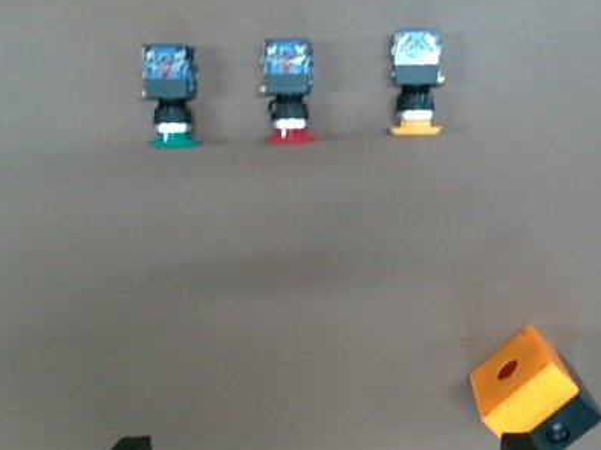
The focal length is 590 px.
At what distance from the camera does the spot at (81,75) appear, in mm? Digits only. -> 499
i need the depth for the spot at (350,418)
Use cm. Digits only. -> 54.1
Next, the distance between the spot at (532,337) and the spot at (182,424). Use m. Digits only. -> 0.329
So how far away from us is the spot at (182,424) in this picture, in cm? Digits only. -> 56.6
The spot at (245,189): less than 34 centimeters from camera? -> No.
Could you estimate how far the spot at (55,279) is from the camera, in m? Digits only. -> 0.547
